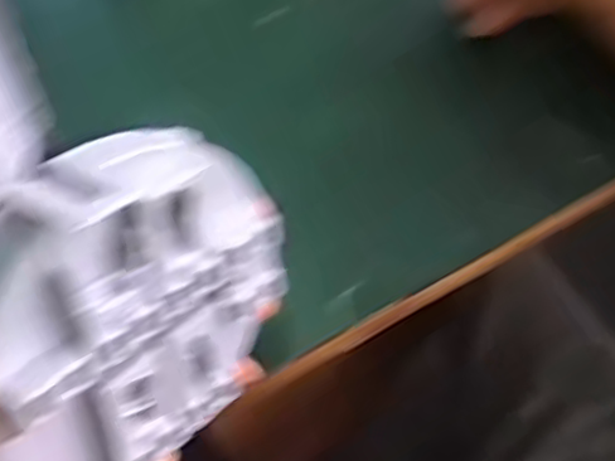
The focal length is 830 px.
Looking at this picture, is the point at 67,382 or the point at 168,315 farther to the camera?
the point at 168,315

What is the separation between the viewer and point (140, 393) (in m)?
0.231

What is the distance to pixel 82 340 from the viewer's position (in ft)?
0.665

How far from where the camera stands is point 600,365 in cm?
60.4

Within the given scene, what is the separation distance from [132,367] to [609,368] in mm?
465

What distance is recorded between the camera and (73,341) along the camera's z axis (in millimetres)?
201

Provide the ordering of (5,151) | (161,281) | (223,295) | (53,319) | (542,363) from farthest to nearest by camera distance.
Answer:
(542,363), (5,151), (223,295), (161,281), (53,319)

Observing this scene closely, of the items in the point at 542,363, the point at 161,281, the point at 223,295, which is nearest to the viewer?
the point at 161,281

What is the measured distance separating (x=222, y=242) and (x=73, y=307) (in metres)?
0.050

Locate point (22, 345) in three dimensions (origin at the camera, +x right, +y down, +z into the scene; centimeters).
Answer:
(-6.7, 2.7, 19.3)

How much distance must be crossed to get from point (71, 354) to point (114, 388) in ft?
0.078

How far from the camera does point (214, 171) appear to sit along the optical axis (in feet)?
0.748

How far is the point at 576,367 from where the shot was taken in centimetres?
61.1

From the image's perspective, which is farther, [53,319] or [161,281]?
[161,281]

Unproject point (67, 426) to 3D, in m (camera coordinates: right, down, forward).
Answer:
(-0.062, 0.051, 0.213)

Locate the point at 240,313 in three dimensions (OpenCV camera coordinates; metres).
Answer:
(-0.021, 0.025, 0.251)

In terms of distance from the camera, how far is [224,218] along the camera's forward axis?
0.768 feet

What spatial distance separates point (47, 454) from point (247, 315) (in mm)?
72

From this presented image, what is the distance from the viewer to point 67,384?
199 millimetres

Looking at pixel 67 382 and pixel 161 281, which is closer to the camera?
pixel 67 382

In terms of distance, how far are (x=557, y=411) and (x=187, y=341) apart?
0.445 m

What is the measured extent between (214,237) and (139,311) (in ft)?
0.104

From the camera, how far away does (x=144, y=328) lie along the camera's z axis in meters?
0.216
